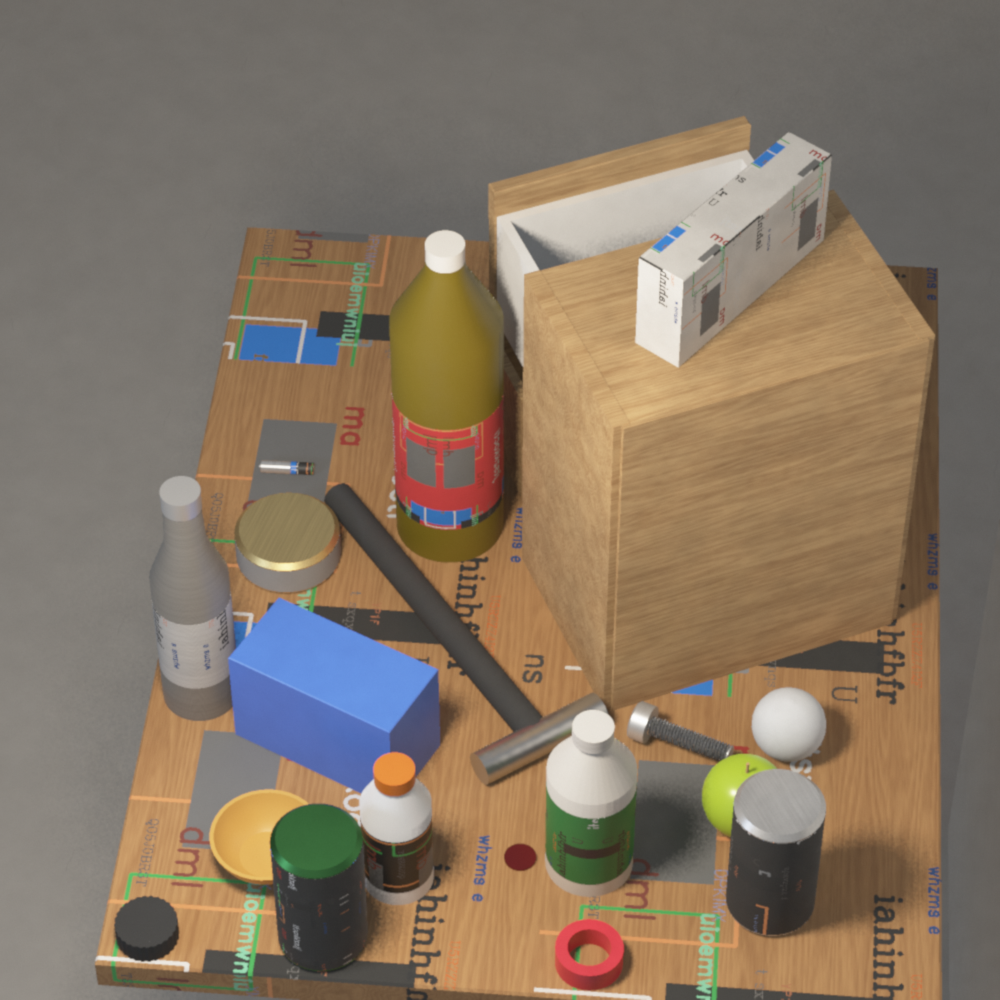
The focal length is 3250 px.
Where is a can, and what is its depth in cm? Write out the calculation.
Position in the image: (287, 542)
Edges: (235, 543), (340, 543)
Size in pixels = 340 - 235 = 105 px
Actual size: about 8.4 cm
Distance from the camera = focal length * actual size / size in pixels = 3250 * 8.4 / 105 = 260.0 cm
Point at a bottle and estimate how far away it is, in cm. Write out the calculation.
Position in the image: (590, 808)
Edges: (546, 802), (635, 804)
Size in pixels = sqrt((635 - 546)^2 + (804 - 802)^2) = 89 px
Actual size: about 6.4 cm
Distance from the camera = focal length * actual size / size in pixels = 3250 * 6.4 / 89 = 233.7 cm
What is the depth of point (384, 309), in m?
2.840
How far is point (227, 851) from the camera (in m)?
2.429
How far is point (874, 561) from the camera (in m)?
2.527
